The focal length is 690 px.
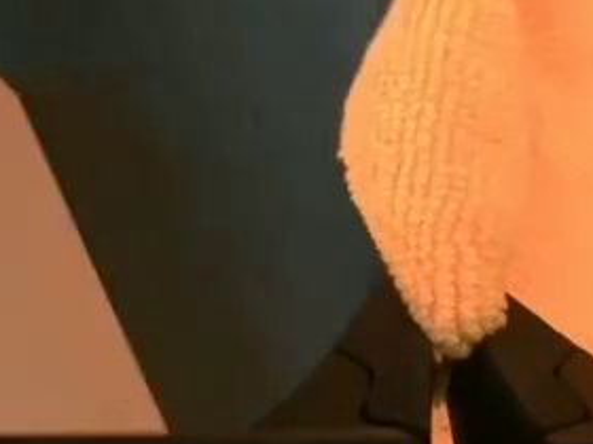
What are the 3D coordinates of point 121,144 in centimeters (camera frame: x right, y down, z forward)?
(-4.7, -2.1, 19.1)

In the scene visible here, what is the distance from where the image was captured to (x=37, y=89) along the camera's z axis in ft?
0.66

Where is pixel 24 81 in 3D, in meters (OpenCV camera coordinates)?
(-0.077, -0.041, 0.204)

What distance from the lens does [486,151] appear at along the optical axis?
87 millimetres

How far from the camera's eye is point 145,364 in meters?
0.19

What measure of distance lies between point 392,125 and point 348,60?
0.265ft

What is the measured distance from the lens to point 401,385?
6.7cm

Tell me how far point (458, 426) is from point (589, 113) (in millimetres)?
72

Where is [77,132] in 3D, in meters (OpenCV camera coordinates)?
(-0.060, -0.025, 0.197)

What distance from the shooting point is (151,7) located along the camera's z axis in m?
0.19

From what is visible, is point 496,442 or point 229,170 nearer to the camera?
point 496,442

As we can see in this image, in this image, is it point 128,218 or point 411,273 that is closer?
point 411,273

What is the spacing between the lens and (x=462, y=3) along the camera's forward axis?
92 mm

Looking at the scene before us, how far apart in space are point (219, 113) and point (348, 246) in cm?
4.9

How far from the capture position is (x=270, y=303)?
176 mm

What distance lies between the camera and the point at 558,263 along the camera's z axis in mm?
132

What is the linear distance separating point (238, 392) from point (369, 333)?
0.11 m

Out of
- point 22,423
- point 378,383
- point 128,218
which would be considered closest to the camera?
point 378,383

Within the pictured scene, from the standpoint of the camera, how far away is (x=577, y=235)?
0.13 metres

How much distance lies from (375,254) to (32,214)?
3.60 inches

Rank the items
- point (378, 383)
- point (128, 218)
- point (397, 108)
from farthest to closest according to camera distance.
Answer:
point (128, 218)
point (397, 108)
point (378, 383)

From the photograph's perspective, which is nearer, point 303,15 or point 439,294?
point 439,294

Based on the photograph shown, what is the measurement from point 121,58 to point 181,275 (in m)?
0.06
